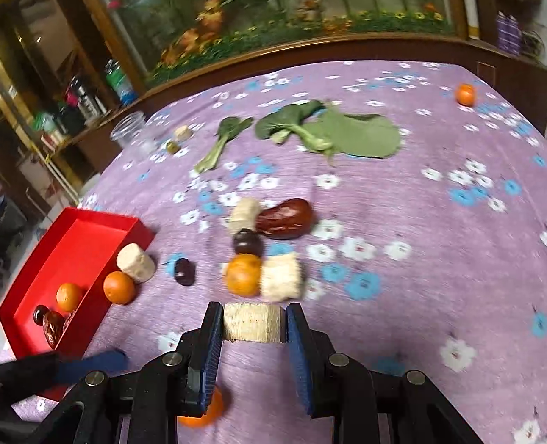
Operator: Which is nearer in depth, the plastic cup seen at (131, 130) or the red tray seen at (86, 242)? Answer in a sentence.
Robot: Pretty sure it's the red tray.
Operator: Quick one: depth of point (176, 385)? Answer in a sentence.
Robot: The camera is 6.4 centimetres from point (176, 385).
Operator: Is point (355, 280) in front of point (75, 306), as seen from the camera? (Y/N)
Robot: Y
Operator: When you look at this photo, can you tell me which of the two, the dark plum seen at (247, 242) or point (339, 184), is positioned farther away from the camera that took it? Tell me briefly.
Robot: point (339, 184)
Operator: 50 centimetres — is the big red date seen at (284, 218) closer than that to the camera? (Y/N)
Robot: Y
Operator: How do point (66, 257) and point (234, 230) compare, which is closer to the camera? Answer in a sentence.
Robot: I'd say point (234, 230).
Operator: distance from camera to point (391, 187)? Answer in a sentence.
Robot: Its depth is about 23.7 centimetres.
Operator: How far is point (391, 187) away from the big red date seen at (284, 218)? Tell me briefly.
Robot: Close to 11.5 centimetres.
